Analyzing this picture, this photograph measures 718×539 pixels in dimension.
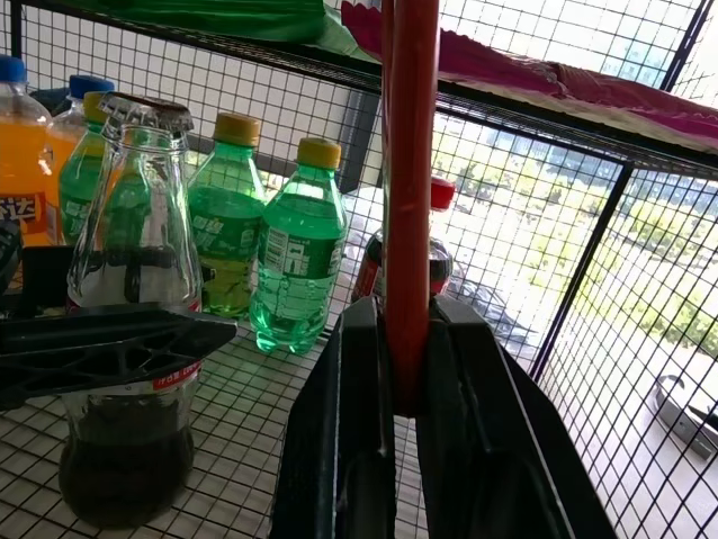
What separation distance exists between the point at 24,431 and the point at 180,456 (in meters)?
0.092

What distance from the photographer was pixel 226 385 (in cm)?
29.3

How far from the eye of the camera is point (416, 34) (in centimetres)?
6.8

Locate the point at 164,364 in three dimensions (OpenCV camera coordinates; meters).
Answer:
(-0.070, 0.034, 0.158)

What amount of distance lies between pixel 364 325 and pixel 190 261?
0.412 feet

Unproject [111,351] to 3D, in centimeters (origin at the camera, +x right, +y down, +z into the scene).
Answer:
(-8.0, 2.7, 14.2)

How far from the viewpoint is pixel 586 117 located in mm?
123

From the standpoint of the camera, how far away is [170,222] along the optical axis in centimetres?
17.3

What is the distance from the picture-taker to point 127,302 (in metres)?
0.162

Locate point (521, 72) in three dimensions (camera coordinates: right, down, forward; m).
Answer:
(0.043, -0.052, 0.116)

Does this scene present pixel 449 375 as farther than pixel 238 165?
No

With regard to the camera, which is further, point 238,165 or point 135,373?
point 238,165

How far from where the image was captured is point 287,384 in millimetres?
312

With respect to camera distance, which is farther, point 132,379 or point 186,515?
point 186,515

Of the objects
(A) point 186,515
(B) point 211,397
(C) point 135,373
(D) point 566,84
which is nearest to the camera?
(D) point 566,84

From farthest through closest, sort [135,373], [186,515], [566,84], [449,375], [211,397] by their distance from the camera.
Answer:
[211,397], [186,515], [135,373], [566,84], [449,375]

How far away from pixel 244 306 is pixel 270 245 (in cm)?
6.5

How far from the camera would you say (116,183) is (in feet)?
0.542

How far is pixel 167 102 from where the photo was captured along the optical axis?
0.554 ft

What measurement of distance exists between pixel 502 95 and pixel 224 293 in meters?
0.252

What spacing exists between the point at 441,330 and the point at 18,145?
14.16 inches

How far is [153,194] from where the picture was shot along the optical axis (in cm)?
16.8
